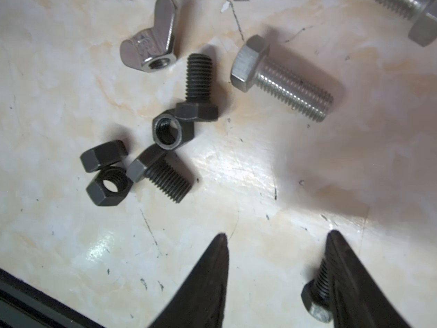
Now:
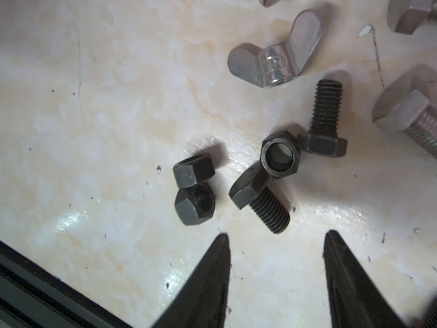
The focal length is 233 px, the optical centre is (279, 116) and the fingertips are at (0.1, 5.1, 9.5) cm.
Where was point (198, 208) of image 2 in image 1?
[107, 189]
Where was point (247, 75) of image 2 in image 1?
[134, 63]
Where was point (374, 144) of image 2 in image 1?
[251, 107]
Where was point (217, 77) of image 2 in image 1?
[117, 70]
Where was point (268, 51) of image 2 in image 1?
[139, 36]
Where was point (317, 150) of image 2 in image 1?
[183, 116]
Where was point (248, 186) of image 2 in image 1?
[137, 160]
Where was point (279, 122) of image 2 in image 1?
[171, 101]
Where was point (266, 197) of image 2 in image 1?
[164, 170]
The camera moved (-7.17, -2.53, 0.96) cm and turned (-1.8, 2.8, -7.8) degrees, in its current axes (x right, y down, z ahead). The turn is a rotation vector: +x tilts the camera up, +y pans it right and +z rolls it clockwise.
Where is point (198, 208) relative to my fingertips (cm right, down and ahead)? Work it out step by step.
Same point in image 1: (107, 189)
Lens distortion: small
Corrected for the turn = (107, 189) rotated by (1.8, -2.8, 7.8) degrees = (82, 158)
Parallax in x = 82 − 198 = -116 px
Pixels from centre = 82 − 279 = -197 px
Depth = (focal length × move right − pixels from centre × move ahead) ÷ parallax = (233 × (-7.17) − (-197) × 0.96) ÷ (-116) = (-1670.61 − (-189.12)) ÷ (-116) = -1481.49 ÷ (-116) = 12.8 cm
Right of the camera ≈ -4.4 cm
Down from the camera ≈ 4.7 cm
Offset = (right, down, depth) − fingertips = (-4.4, 4.7, 12.8) − (0.1, 5.1, 9.5) = (-4.5, -0.4, 3.3) cm
Between the fingers? no
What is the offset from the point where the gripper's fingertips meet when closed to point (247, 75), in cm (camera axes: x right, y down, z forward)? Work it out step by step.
Same point in image 1: (134, 63)
Lens distortion: small
Corrected for the turn = (134, 63) rotated by (1.8, -2.8, 7.8) degrees = (126, 33)
Parallax in x = 126 − 247 = -121 px
Pixels from centre = 126 − 279 = -153 px
Depth = (focal length × move right − pixels from centre × move ahead) ÷ parallax = (233 × (-7.17) − (-153) × 0.96) ÷ (-121) = (-1670.61 − (-146.88)) ÷ (-121) = -1523.73 ÷ (-121) = 12.6 cm
Right of the camera = (x − centre x) × depth ÷ focal length = (247 − 279) × 12.6 ÷ 233 = -1.7 cm
Down from the camera = (y − centre y) × depth ÷ focal length = (75 − 116) × 12.6 ÷ 233 = -2.2 cm
Offset = (right, down, depth) − fingertips = (-1.7, -2.2, 12.6) − (0.1, 5.1, 9.5) = (-1.8, -7.3, 3.1) cm
Between the fingers? no
